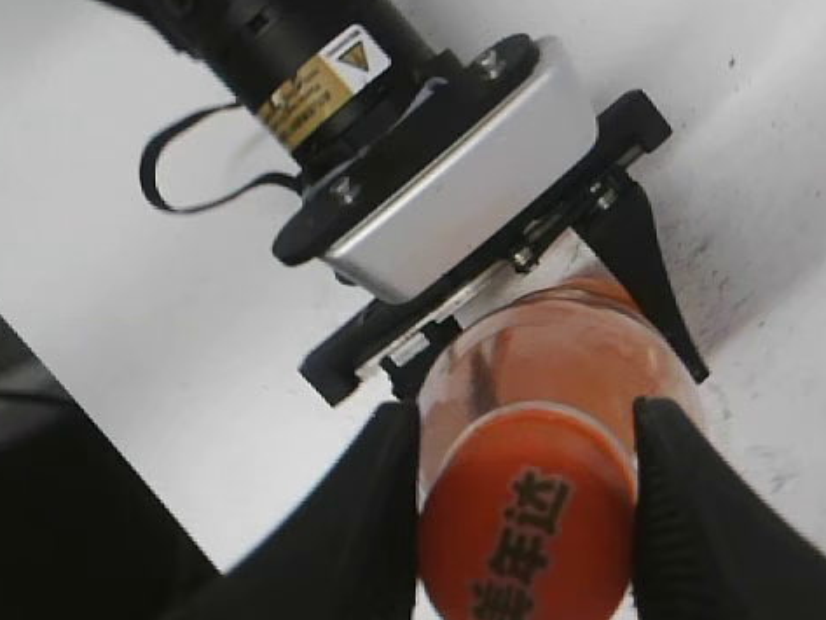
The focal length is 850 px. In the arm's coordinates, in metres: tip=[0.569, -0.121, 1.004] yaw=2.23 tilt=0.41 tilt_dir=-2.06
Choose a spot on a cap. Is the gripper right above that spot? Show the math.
Cap: pixel (523, 556)
Where the gripper would land: (530, 475)
Gap right in the picture: about 0.003 m
Gap up in the picture: about -0.005 m
Picture right, in the arm's axes = (cos(yaw), sin(yaw)) = (cos(2.23), sin(2.23)) = (-0.612, 0.790)
Picture up, in the arm's axes = (-sin(yaw), cos(yaw)) = (-0.790, -0.612)
Move = gap right * picture right + gap up * picture up = 0.003 * (-0.612, 0.790) + (-0.005) * (-0.790, -0.612) = (0.002, 0.005) m
New position = tip + move = (0.569, -0.121) + (0.002, 0.005) = (0.571, -0.116) m
Length of the move = sqrt(0.002^2 + 0.005^2) = 0.005 m
Lined up (within 0.02 m)? 0.005 < 0.02, so yes
